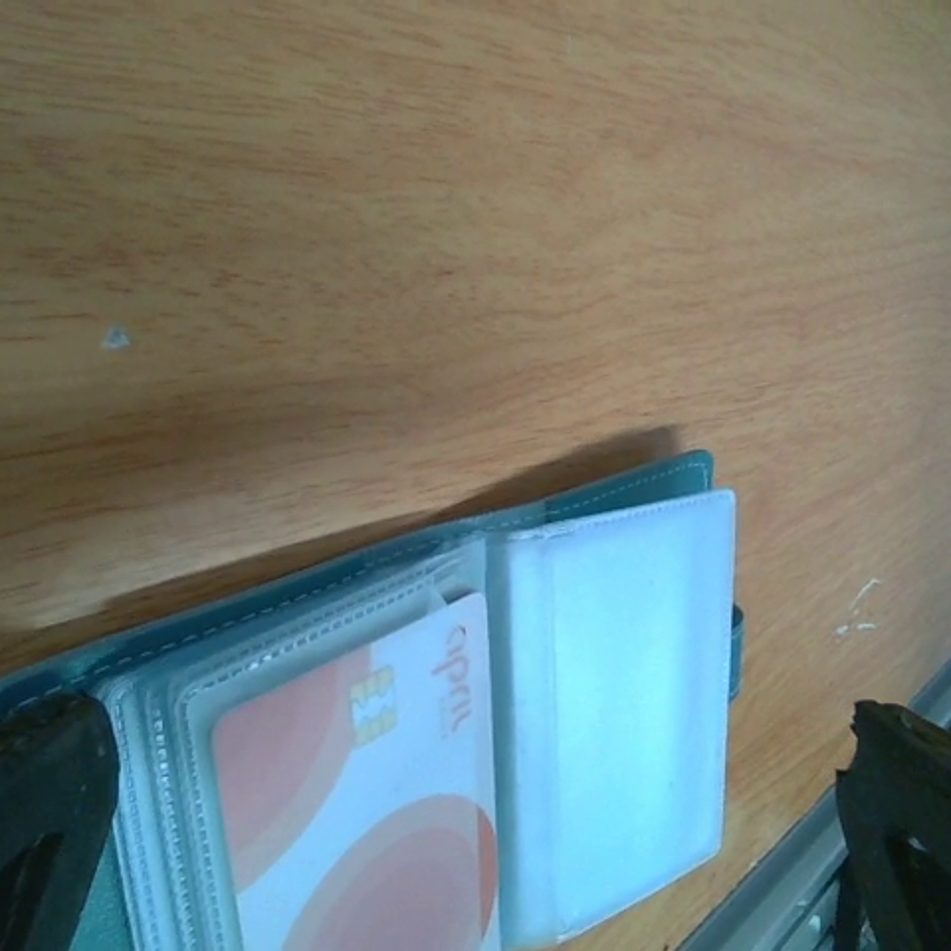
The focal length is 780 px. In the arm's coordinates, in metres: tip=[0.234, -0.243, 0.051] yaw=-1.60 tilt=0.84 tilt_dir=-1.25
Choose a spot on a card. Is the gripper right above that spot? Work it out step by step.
Card: at (369, 793)
Where the gripper would land: (338, 670)
Offset right in the picture ≈ 0.005 m
Offset up in the picture ≈ -0.022 m
Picture right, in the arm's axes = (cos(yaw), sin(yaw)) = (cos(-1.60), sin(-1.60)) = (-0.029, -1.000)
Picture up, in the arm's axes = (-sin(yaw), cos(yaw)) = (1.000, -0.029)
Move = offset right × picture right + offset up × picture up = 0.005 × (-0.029, -1.000) + (-0.022) × (1.000, -0.029) = (-0.022, -0.004) m
Target = tip + move = (0.234, -0.243) + (-0.022, -0.004) = (0.212, -0.247) m
Length of the move = √((-0.022)² + (-0.004)²) = 0.022 m
Lined up (within 0.02 m)? 0.022 ≥ 0.02, so no
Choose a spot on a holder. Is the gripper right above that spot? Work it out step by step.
Holder: at (627, 694)
Where the gripper would land: (338, 670)
Offset right in the picture ≈ 0.069 m
Offset up in the picture ≈ -0.026 m
Picture right, in the arm's axes = (cos(yaw), sin(yaw)) = (cos(-1.60), sin(-1.60)) = (-0.029, -1.000)
Picture up, in the arm's axes = (-sin(yaw), cos(yaw)) = (1.000, -0.029)
Move = offset right × picture right + offset up × picture up = 0.069 × (-0.029, -1.000) + (-0.026) × (1.000, -0.029) = (-0.028, -0.068) m
Target = tip + move = (0.234, -0.243) + (-0.028, -0.068) = (0.206, -0.311) m
Length of the move = √((-0.028)² + (-0.068)²) = 0.074 m
Lined up (within 0.02 m)? 0.074 ≥ 0.02, so no
